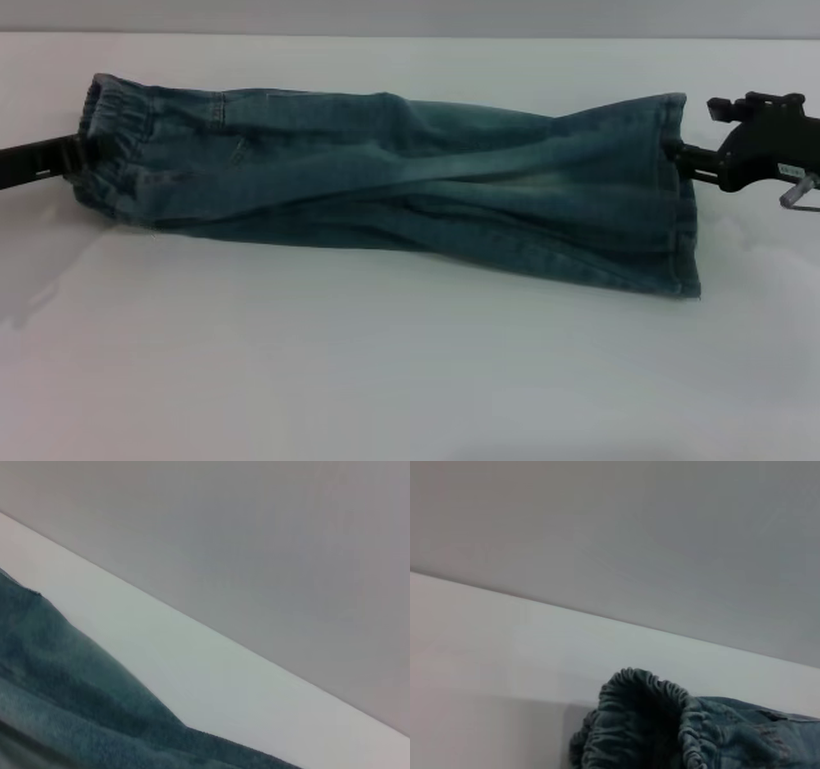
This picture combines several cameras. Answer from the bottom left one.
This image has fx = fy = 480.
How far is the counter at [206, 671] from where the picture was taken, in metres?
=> Its depth is about 0.359 m.
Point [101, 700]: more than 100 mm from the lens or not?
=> Yes
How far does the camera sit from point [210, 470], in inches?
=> 13.8 in, roughly.
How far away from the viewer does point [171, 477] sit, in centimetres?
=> Roughly 37.5 cm.
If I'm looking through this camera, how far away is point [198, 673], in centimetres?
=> That's 35.4 cm.
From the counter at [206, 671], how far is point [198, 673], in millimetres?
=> Estimated: 8 mm.
